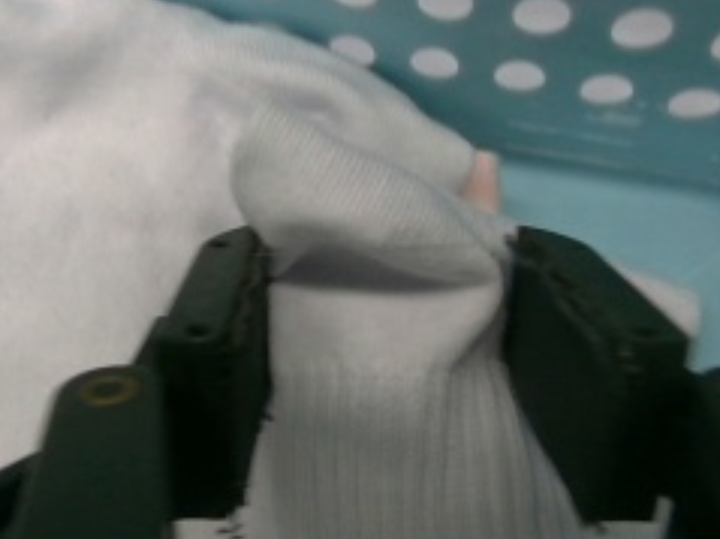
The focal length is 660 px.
### Is the distance from the camera to point [522, 194] smaller than the distance from the camera to point [646, 16]?
no

### How far back from the lens is point [601, 176]? Roughly is fine.
About 13 cm from the camera.

### Any idea how far the white sock at [375, 329] is from point [91, 293]? Roughly is fine.
About 4 cm.

